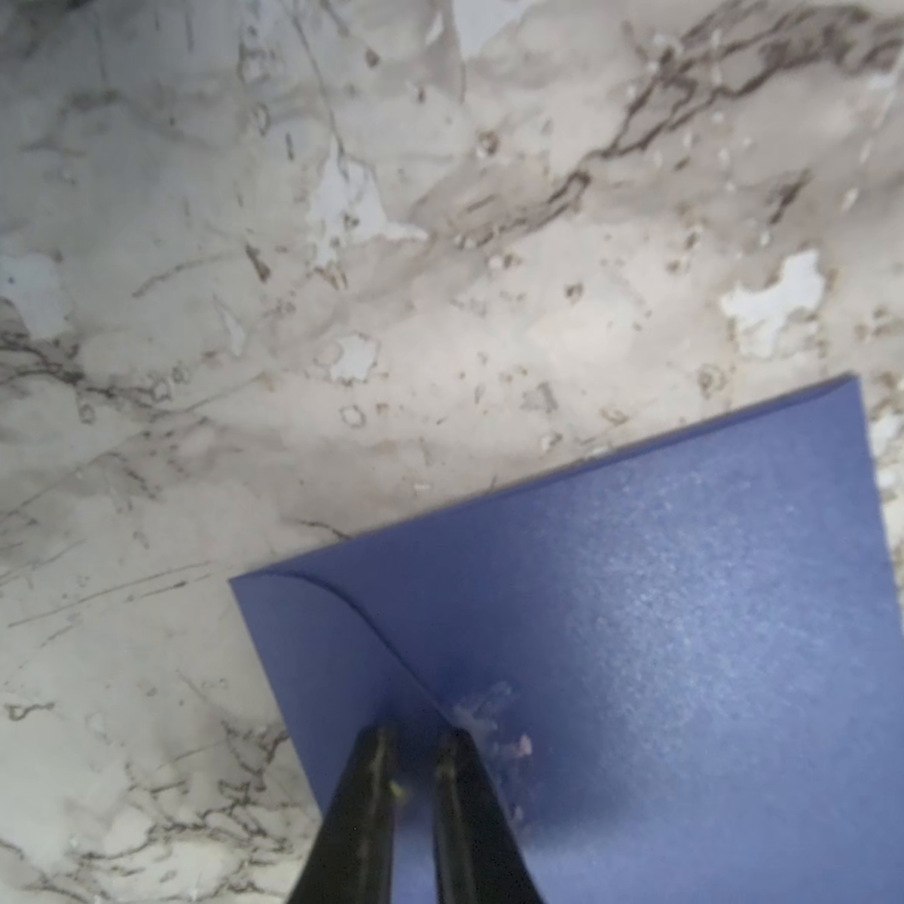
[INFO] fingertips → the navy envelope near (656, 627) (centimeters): 5
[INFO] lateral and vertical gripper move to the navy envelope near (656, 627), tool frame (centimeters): right by 4, then up by 2
